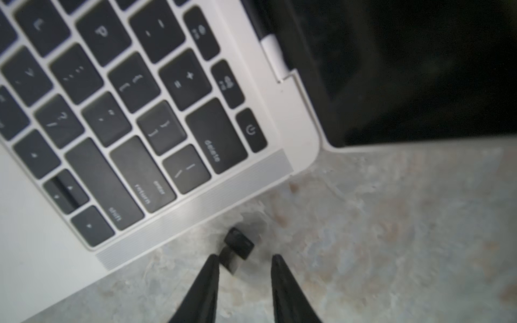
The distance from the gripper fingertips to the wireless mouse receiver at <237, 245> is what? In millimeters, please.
10 millimeters in a straight line.

